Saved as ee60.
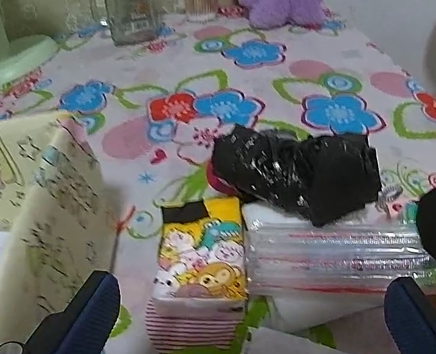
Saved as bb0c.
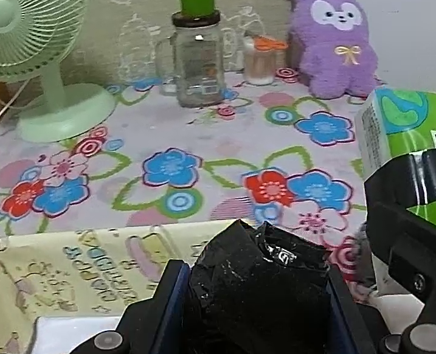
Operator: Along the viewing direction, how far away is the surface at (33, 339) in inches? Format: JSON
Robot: {"estimate_in": 10.3}
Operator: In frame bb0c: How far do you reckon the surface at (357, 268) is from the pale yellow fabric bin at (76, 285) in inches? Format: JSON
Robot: {"estimate_in": 9.1}
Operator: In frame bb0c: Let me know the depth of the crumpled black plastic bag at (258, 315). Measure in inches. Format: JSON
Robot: {"estimate_in": 3.5}
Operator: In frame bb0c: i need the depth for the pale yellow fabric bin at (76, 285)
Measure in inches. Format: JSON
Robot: {"estimate_in": 9.7}
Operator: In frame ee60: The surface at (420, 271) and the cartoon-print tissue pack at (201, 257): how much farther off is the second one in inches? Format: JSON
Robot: {"estimate_in": 1.7}
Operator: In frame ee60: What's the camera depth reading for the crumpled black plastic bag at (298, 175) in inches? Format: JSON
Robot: {"estimate_in": 8.4}
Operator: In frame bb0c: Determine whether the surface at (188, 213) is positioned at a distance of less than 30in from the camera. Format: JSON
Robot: {"estimate": true}
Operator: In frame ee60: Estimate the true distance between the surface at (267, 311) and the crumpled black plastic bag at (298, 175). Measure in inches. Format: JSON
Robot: {"estimate_in": 3.2}
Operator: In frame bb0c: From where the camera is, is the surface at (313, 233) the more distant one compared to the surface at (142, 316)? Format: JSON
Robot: {"estimate": true}
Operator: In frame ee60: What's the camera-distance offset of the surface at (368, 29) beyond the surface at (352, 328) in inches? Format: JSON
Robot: {"estimate_in": 20.6}
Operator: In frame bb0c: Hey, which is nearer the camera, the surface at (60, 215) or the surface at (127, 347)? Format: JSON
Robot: {"estimate": "surface at (127, 347)"}
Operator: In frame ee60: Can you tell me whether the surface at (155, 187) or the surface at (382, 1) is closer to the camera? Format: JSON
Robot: {"estimate": "surface at (155, 187)"}
